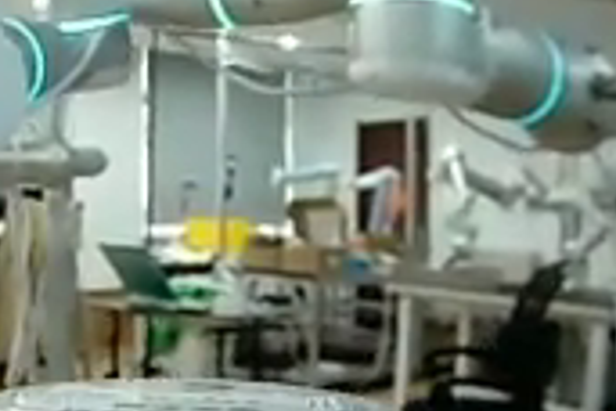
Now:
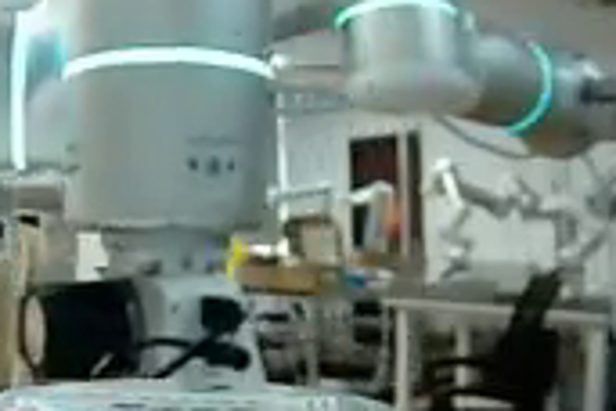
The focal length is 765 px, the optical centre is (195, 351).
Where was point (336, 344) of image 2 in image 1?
[337, 327]
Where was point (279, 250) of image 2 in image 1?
[283, 231]
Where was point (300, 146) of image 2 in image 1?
[308, 127]
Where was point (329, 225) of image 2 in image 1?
[334, 208]
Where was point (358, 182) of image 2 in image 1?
[364, 166]
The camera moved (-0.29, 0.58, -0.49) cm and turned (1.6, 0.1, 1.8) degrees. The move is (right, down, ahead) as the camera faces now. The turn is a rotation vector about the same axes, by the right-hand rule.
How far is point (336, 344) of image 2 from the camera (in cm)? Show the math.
Match in image 1: (337, 327)
Lens distortion: small
Corrected for the turn = (337, 327) rotated by (-1.6, -0.1, -1.8) degrees = (335, 344)
Disparity in x = 335 - 336 = -1 px, too small to triangulate
Depth by eye ≈ 477.9 cm
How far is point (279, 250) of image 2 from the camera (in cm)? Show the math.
Match in image 1: (283, 231)
Lens distortion: small
Corrected for the turn = (283, 231) rotated by (-1.6, -0.1, -1.8) degrees = (278, 250)
Disparity in x = 278 - 279 = -1 px, too small to triangulate
Depth by eye ≈ 476.5 cm
